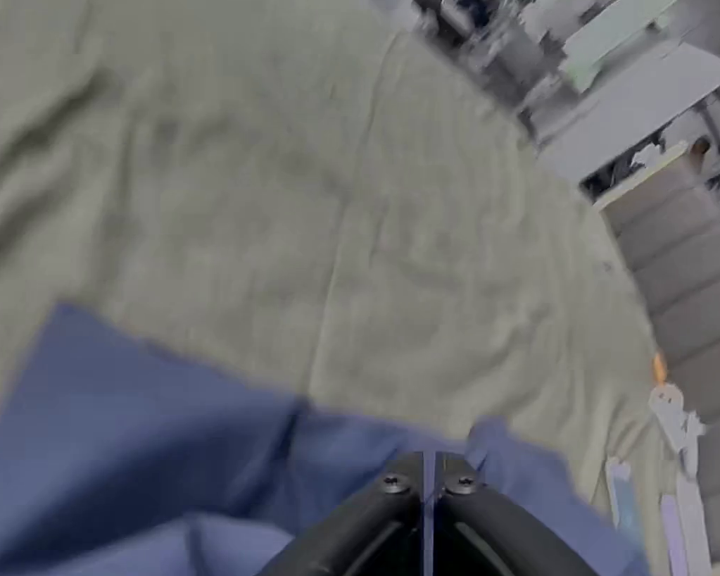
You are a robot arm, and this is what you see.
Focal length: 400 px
- Give the 3D distance separating the surface at <660, 502> and the surface at <538, 403>.
A: 34 centimetres
B: 17 centimetres
C: 68 centimetres
- A: 34 centimetres
- Find the depth of the surface at <660, 502>.
A: 41 centimetres
B: 118 centimetres
C: 70 centimetres
- A: 41 centimetres
- Work out how far the surface at <538, 403> is from the camera's viewpoint.
A: 35 centimetres
B: 17 centimetres
- A: 35 centimetres
- What's the 3D distance the surface at <283, 148> to the surface at <352, 415>?
A: 20 centimetres
B: 75 centimetres
C: 39 centimetres
- A: 20 centimetres
